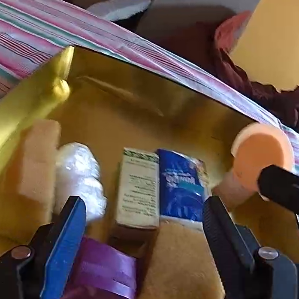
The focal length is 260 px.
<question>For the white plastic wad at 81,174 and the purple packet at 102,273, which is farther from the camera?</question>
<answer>That would be the white plastic wad.</answer>
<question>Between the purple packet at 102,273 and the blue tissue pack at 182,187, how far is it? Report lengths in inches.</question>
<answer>~4.0 in</answer>
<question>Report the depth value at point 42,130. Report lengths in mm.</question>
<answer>148 mm from the camera.</answer>
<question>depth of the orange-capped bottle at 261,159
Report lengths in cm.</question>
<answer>Depth: 22.8 cm.</answer>
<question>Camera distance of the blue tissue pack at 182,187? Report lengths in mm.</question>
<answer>212 mm or so.</answer>
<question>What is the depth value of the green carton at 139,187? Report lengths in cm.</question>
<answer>Around 19.4 cm.</answer>
